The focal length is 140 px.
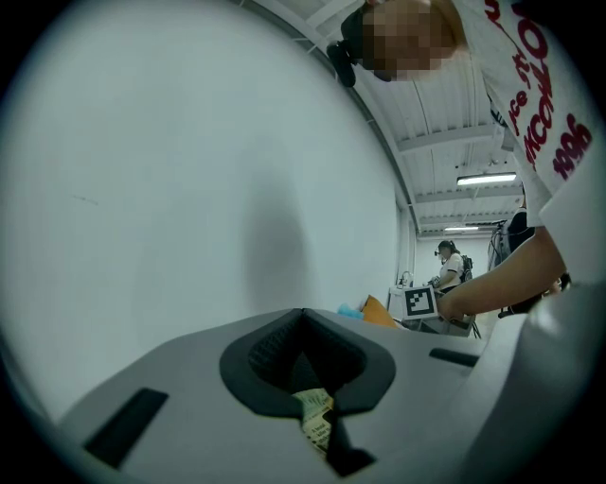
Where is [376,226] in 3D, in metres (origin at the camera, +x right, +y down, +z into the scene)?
(0.654, -0.125, 1.196)

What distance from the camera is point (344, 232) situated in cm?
78.1

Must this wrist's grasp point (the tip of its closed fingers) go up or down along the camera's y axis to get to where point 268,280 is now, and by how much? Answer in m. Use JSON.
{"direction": "down", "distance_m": 0.075}

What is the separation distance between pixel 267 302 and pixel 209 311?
176 millimetres

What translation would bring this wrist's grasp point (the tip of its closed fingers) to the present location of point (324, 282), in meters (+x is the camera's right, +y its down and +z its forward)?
(0.089, 0.139, 0.527)

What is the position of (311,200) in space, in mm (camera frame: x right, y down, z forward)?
(38, -172, 608)

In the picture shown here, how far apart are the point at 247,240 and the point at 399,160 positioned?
2.305 m

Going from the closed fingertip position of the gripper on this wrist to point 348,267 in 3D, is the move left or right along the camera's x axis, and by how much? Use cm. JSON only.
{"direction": "right", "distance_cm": 25.8}

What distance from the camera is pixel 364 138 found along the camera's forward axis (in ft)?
3.992

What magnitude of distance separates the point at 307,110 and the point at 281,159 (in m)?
0.448

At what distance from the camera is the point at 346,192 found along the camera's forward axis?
0.833 metres

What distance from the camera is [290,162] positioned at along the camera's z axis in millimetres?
534

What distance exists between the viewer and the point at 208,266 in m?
0.323

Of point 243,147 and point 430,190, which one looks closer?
point 243,147

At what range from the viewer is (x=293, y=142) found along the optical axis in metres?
0.550

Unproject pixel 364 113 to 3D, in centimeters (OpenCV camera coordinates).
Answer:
(70.5, -146.9, 126.3)

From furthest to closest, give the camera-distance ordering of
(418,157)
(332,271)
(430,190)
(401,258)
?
(401,258) > (430,190) > (418,157) > (332,271)

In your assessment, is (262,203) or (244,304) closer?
(244,304)

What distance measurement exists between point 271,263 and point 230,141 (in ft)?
1.353

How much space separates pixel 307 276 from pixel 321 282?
98mm

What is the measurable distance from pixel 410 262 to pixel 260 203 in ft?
13.548

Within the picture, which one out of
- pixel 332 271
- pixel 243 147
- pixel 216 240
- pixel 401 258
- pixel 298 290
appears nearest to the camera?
pixel 216 240

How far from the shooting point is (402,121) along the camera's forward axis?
125.7 cm

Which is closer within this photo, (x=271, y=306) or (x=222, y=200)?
(x=222, y=200)

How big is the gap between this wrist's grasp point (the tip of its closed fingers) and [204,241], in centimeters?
33.4

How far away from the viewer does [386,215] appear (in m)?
1.494

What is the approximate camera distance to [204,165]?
31.7 centimetres
